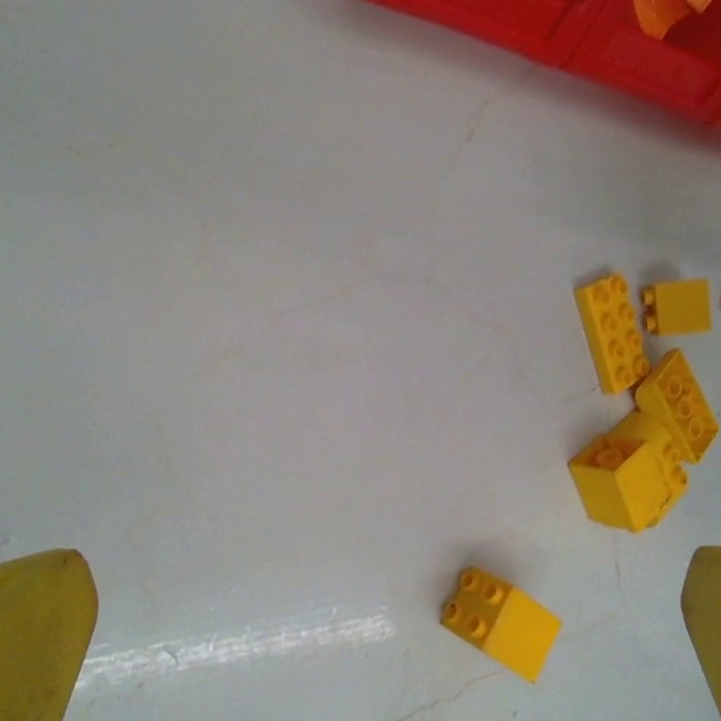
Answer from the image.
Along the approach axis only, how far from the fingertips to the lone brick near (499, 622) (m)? 0.113 metres
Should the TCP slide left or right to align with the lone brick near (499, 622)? Right
